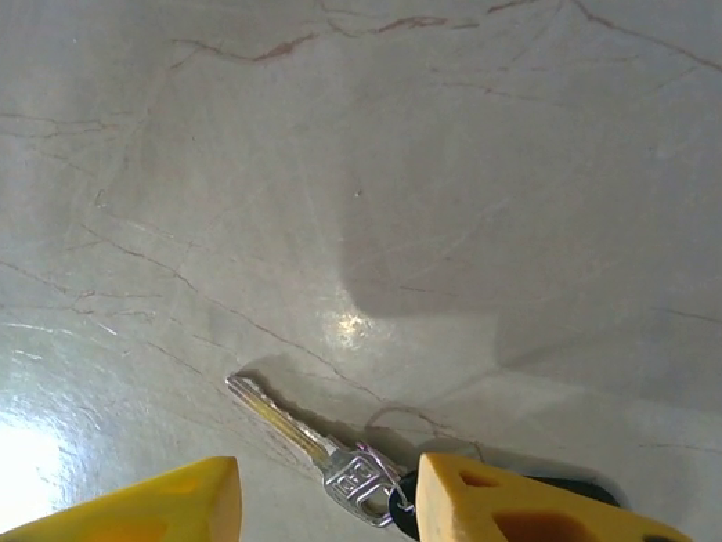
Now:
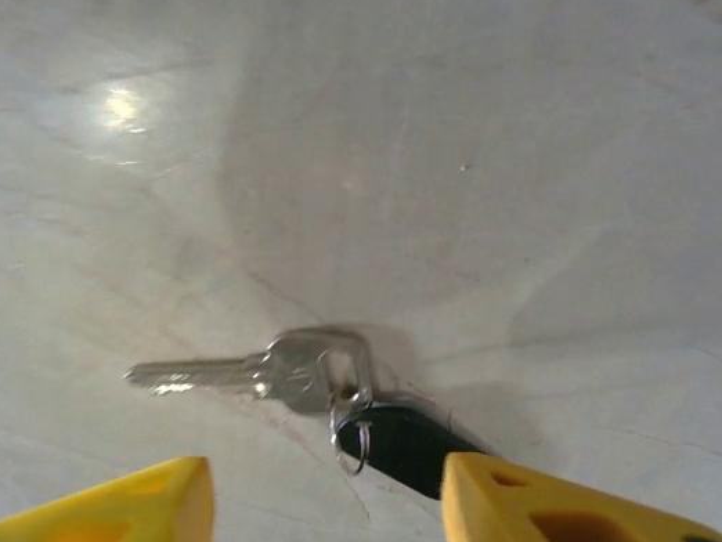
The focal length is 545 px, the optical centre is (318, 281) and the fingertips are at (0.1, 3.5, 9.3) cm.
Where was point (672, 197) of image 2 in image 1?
[531, 165]
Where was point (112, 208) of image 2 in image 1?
[161, 294]
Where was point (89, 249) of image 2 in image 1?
[158, 331]
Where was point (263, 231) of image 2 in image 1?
[253, 287]
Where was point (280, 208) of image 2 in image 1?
[255, 264]
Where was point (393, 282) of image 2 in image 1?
[359, 310]
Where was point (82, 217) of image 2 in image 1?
[148, 306]
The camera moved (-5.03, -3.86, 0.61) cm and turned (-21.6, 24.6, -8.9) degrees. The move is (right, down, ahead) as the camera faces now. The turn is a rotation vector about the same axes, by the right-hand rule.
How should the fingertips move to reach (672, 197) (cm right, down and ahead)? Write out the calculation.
Same point in image 1: (531, 165)
Lens distortion: small
With the camera's turn undone = (531, 165) rotated by (21.6, -24.6, 8.9) degrees = (331, -41)
Shift in x = 331 - 672 = -341 px
Pixels from centre = 331 - 318 = 13 px
Depth = (focal length * move right - pixels from centre * move ahead) / shift = (545 * (-5.03) - 13 * 0.61) / (-341) = (-2741.35 - 7.93) / (-341) = -2749.28 / (-341) = 8.1 cm
Right of the camera = (x - centre x) * depth / focal length = (672 - 318) * 8.1 / 545 = 5.3 cm
Down from the camera = (y - centre y) * depth / focal length = (197 - 281) * 8.1 / 545 = -1.2 cm
From the fingertips = (right, down, depth) - fingertips = (5.3, -1.2, 8.1) - (0.1, 3.5, 9.3) = (5.2, -4.7, -1.2) cm
Between the fingers? no
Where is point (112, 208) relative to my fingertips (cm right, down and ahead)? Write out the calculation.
Same point in image 1: (161, 294)
Lens distortion: small
With the camera's turn undone = (161, 294) rotated by (21.6, -24.6, 8.9) degrees = (-164, -9)
Shift in x = -164 - 112 = -276 px
Pixels from centre = -164 - 318 = -482 px
Depth = (focal length * move right - pixels from centre * move ahead) / shift = (545 * (-5.03) - (-482) * 0.61) / (-276) = (-2741.35 - (-294.02)) / (-276) = -2447.33 / (-276) = 8.9 cm
Right of the camera = (x - centre x) * depth / focal length = (112 - 318) * 8.9 / 545 = -3.4 cm
Down from the camera = (y - centre y) * depth / focal length = (208 - 281) * 8.9 / 545 = -1.2 cm
From the fingertips = (right, down, depth) - fingertips = (-3.4, -1.2, 8.9) - (0.1, 3.5, 9.3) = (-3.5, -4.7, -0.4) cm
Between the fingers? no
